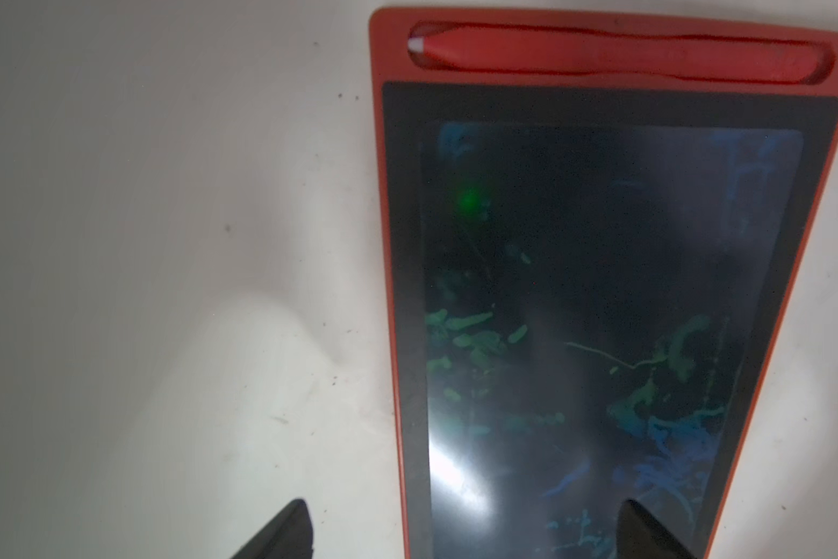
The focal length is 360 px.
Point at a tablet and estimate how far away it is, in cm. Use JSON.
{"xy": [597, 211], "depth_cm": 10.1}
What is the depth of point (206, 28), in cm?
8.9
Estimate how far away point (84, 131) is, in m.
0.093
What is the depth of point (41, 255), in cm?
10.2
